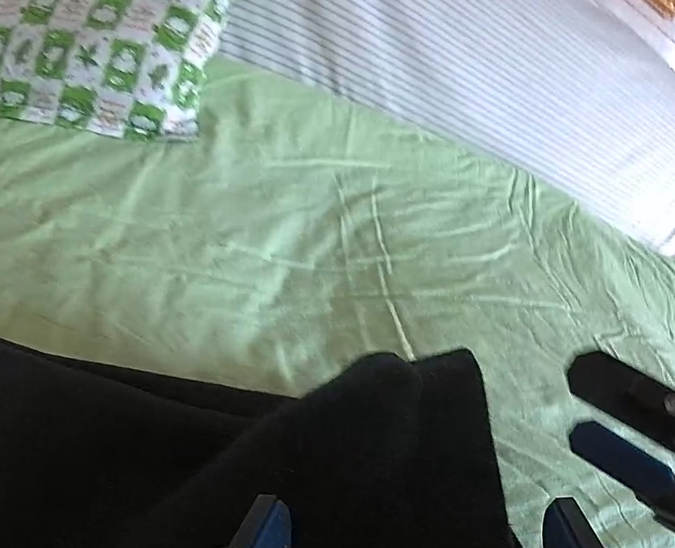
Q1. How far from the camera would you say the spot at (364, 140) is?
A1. approximately 0.534 metres

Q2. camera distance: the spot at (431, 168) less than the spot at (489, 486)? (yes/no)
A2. no

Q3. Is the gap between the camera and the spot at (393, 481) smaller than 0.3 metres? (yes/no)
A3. yes

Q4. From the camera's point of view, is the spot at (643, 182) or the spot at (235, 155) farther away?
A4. the spot at (643, 182)

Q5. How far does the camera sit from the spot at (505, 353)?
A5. approximately 0.360 metres

